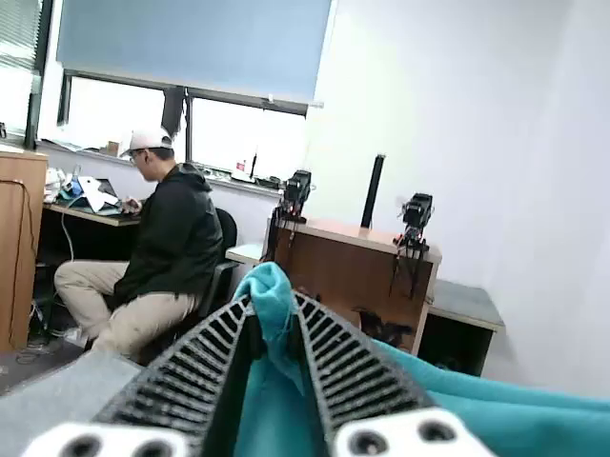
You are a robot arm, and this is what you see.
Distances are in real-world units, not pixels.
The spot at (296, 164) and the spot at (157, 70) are 0.87 m apart.
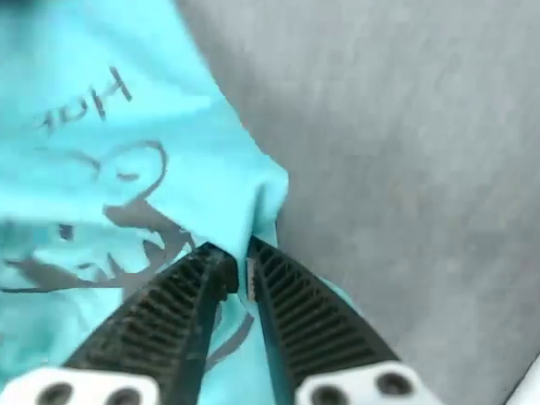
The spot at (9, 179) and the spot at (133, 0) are 0.10 m apart.
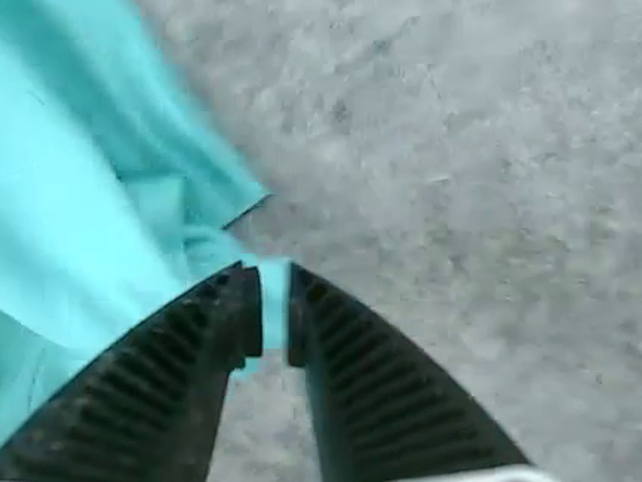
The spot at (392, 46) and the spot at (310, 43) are 0.02 m apart.
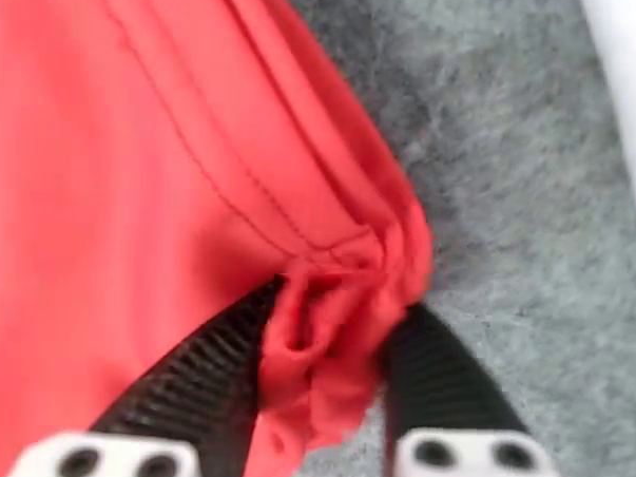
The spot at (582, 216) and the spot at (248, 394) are 0.09 m apart.
